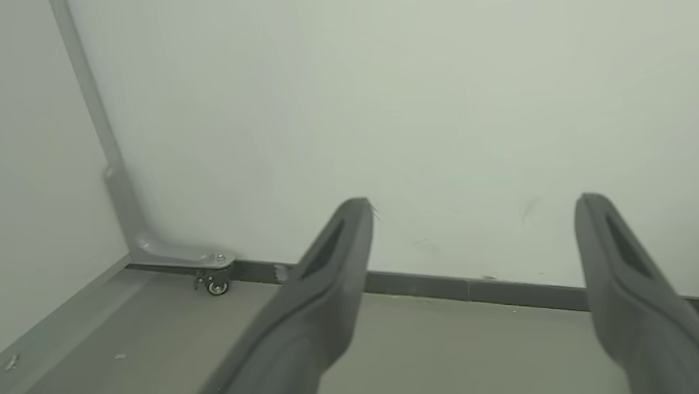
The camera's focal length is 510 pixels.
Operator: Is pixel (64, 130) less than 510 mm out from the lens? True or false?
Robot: False
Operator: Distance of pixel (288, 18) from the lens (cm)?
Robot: It's roughly 85.4 cm from the lens.
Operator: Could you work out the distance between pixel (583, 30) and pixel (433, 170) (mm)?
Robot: My estimate is 320 mm.
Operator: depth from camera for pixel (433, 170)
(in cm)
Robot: 86.7 cm or so.
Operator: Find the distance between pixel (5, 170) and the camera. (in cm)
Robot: Approximately 92.9 cm.
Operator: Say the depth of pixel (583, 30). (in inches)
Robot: Estimated at 26.7 in.
